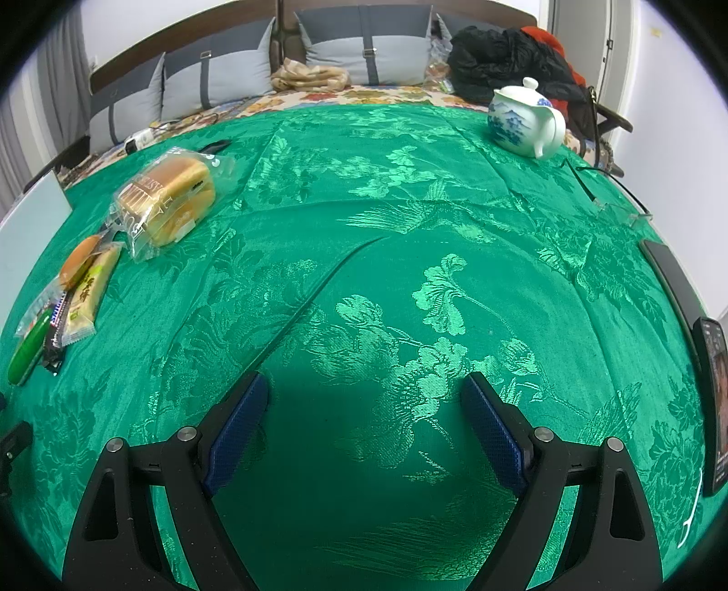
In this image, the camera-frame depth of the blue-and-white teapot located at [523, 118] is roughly 23 cm.
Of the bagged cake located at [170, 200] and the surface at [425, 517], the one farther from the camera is the bagged cake located at [170, 200].
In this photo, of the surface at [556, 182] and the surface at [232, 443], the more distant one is the surface at [556, 182].
